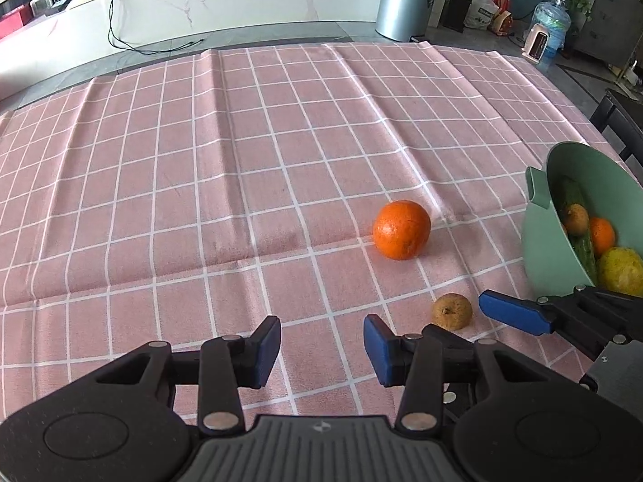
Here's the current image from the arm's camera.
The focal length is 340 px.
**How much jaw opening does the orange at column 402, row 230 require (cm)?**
~4.1 centimetres

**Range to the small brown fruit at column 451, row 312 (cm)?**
~20.6 centimetres

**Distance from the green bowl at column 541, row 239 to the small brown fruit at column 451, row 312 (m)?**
~0.085 metres

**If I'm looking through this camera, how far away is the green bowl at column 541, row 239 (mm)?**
~202 millimetres

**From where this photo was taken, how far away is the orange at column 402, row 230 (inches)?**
~8.6 inches

